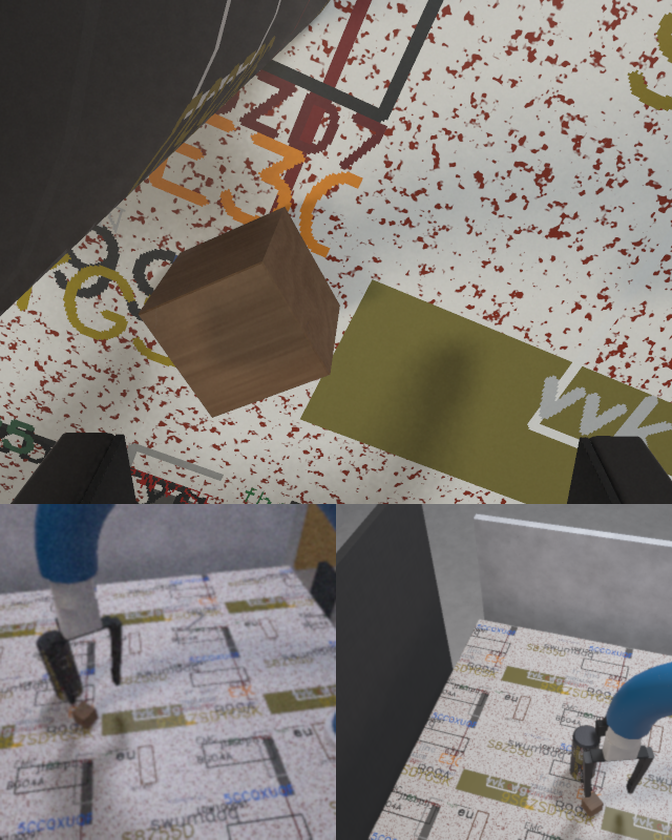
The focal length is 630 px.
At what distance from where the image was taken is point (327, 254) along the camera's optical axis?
6.18 inches

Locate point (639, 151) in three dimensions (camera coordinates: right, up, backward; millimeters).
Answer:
(68, 22, -140)

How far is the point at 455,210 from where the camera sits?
149mm

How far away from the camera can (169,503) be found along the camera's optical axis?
0.652ft

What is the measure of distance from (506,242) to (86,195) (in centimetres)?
13.8

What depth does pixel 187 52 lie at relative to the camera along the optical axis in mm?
27

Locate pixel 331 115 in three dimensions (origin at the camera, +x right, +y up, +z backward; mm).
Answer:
(-1, 30, -142)

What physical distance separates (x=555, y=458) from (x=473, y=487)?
25mm

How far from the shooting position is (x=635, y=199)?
14.4 centimetres

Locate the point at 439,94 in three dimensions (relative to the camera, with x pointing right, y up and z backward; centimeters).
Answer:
(2.3, 3.5, -13.8)

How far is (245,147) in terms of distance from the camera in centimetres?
14.7

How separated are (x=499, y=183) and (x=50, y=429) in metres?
0.146

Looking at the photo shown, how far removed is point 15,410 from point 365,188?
0.123 m

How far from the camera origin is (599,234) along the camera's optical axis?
149 millimetres

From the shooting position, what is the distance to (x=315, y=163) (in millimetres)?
147

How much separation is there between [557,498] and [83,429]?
0.463ft

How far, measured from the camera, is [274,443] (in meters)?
0.185

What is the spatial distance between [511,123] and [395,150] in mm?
26
